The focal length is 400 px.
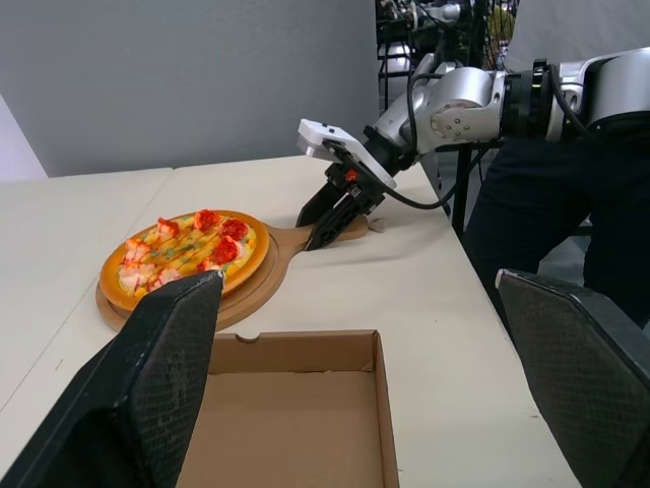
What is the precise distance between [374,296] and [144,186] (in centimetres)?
44.6

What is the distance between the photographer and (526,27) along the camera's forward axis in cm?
60.1

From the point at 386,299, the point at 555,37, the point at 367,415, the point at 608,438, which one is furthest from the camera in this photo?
the point at 555,37

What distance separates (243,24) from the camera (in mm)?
628

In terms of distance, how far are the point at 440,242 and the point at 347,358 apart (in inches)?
7.28

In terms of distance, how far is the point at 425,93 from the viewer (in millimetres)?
377

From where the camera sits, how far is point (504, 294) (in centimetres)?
9.7

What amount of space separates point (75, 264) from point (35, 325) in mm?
95

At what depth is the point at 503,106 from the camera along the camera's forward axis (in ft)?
1.125

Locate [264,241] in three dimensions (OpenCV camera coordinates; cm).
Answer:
(-6.0, -0.2, 41.1)

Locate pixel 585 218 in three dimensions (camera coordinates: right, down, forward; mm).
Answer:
(463, -45, 699)

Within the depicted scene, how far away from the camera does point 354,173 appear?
38.9 centimetres

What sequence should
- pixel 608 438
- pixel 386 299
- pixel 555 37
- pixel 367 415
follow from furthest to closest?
pixel 555 37
pixel 386 299
pixel 367 415
pixel 608 438

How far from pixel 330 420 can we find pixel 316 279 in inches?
6.02

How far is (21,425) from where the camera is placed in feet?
0.954

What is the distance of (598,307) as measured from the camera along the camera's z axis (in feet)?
0.232

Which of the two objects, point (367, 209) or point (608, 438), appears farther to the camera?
point (367, 209)

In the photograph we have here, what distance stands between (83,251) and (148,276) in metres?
0.160

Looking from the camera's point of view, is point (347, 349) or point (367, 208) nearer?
point (347, 349)

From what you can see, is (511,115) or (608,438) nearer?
(608,438)

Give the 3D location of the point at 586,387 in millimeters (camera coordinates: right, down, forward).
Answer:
(45, 25, 68)

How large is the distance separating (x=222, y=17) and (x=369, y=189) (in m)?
0.425

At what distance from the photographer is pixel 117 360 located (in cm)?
6.2
